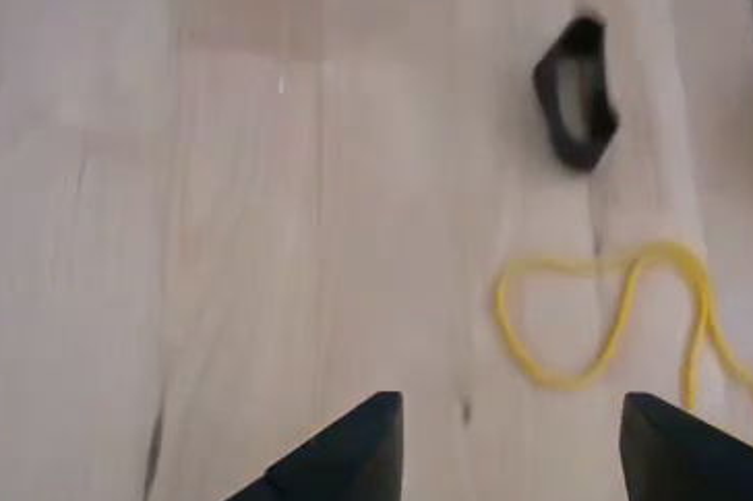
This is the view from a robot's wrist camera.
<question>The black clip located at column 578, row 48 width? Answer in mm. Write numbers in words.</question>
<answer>twenty-three millimetres</answer>
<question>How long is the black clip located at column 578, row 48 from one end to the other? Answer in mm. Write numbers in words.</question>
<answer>forty-nine millimetres</answer>
